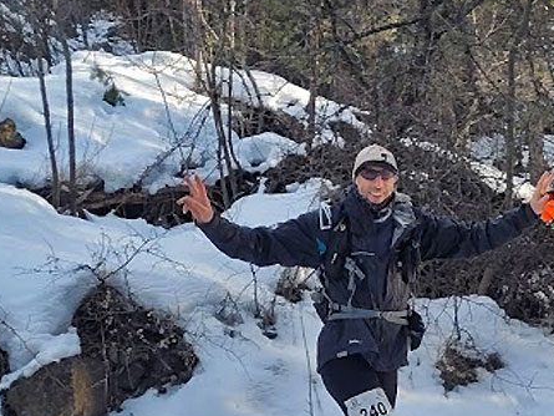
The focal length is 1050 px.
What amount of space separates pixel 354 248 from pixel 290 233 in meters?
0.27

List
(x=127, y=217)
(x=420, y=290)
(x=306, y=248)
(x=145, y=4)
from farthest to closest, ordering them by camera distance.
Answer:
(x=145, y=4) → (x=127, y=217) → (x=420, y=290) → (x=306, y=248)

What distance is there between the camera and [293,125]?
9249 millimetres

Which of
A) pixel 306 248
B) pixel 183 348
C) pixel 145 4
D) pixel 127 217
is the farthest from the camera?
pixel 145 4

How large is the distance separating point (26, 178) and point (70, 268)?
2.24 meters

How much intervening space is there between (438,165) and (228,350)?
2.07 m

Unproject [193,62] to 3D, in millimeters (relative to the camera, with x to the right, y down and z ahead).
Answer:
(-810, -1408, 10310)

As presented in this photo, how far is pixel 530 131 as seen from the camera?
295 inches

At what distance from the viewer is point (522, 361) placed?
692 cm

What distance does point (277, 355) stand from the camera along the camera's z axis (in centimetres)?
645

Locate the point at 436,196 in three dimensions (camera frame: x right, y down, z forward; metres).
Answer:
(1.11, -0.08, 7.24)

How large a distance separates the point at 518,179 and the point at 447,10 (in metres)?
1.38

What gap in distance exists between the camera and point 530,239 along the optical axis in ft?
24.3

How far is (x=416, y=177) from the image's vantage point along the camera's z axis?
7246 mm

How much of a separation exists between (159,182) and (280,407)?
3373 mm

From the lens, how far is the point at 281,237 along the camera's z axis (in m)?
4.28

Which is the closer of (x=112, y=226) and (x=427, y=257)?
(x=427, y=257)

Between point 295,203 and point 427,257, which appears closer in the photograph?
point 427,257

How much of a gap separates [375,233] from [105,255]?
286cm

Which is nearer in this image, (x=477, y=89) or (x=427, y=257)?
(x=427, y=257)

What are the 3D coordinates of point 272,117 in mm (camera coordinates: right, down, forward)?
(-45, -851, 9966)

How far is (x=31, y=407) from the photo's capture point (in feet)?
19.1

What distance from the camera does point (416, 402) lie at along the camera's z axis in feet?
20.7
